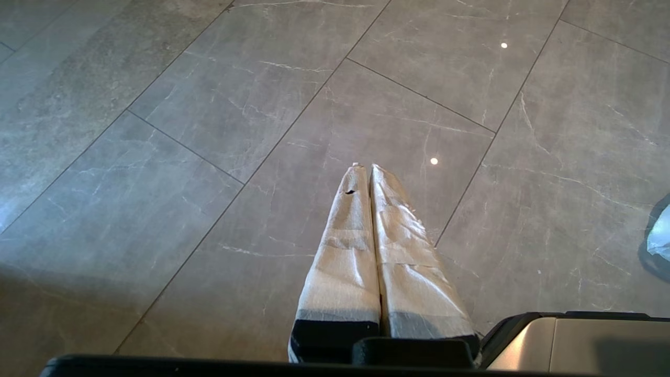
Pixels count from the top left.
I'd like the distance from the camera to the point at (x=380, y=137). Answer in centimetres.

~77.8 centimetres

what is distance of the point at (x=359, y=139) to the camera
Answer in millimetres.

~778 millimetres

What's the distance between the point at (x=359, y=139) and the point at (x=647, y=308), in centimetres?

~65.1 centimetres

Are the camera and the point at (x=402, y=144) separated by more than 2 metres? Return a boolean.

false

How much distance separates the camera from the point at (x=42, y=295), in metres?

~0.665 metres

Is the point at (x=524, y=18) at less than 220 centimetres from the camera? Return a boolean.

true

